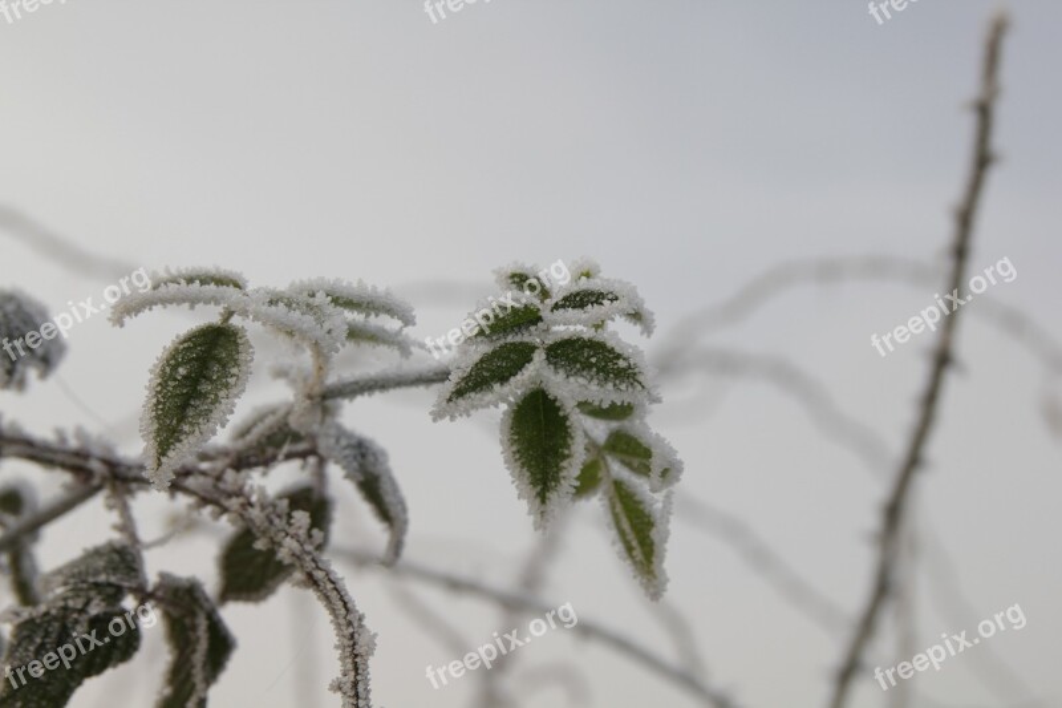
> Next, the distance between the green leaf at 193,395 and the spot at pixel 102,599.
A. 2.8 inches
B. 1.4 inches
A. 2.8 inches
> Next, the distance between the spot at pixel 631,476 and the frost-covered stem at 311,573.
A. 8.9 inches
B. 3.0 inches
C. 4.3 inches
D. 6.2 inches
B. 3.0 inches
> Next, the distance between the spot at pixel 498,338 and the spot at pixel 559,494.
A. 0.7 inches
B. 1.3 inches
B. 1.3 inches
